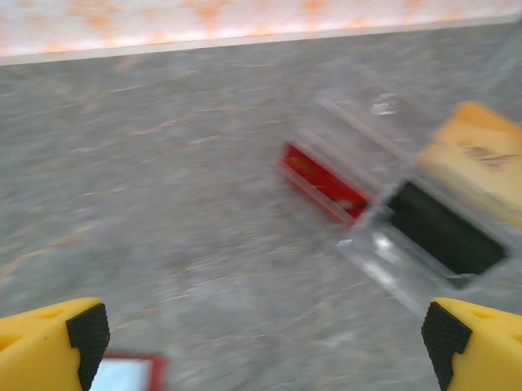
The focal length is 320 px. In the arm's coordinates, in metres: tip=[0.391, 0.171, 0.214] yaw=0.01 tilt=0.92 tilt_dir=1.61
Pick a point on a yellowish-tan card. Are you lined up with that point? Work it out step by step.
Yellowish-tan card: at (474, 154)
Going straight down, the gripper lands at: (274, 338)
Gap right in the picture ≈ 0.154 m
Gap up in the picture ≈ 0.121 m
Picture right, in the arm's axes = (cos(yaw), sin(yaw)) = (cos(0.01), sin(0.01)) = (1.000, 0.010)
Picture up, in the arm's axes = (-sin(yaw), cos(yaw)) = (-0.010, 1.000)
Move = gap right * picture right + gap up * picture up = 0.154 * (1.000, 0.010) + 0.121 * (-0.010, 1.000) = (0.153, 0.123) m
Goal = tip + move = (0.391, 0.171) + (0.153, 0.123) = (0.544, 0.294) m
Length of the move = sqrt(0.153^2 + 0.123^2) = 0.196 m
Lined up (within 0.02 m)? 0.196 >= 0.02, so no
